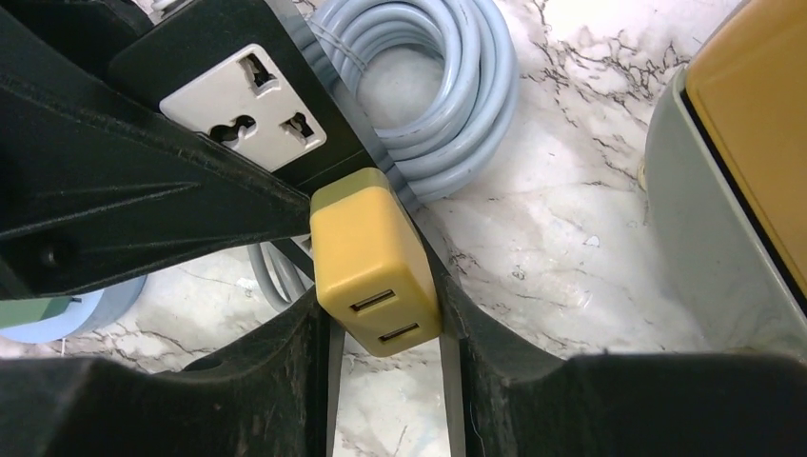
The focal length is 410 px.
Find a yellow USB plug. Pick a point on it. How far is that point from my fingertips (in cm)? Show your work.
Where the fingertips would meet: at (391, 283), depth: about 14.9 cm
Yellow USB plug: at (377, 294), depth: about 11.0 cm
Ahead = object depth - fingertip depth = 11.0 - 14.9 = -3.9 cm
Right of the fingertips: about -0.2 cm
Down from the fingertips: about -0.2 cm
Total distance = sqrt(ahead^2 + right^2 + down^2) = sqrt((-3.9)^2 + (-0.2)^2 + (-0.2)^2) = 3.9 cm
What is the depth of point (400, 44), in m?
0.225
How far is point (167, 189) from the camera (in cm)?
11.5
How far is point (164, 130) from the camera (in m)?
0.107
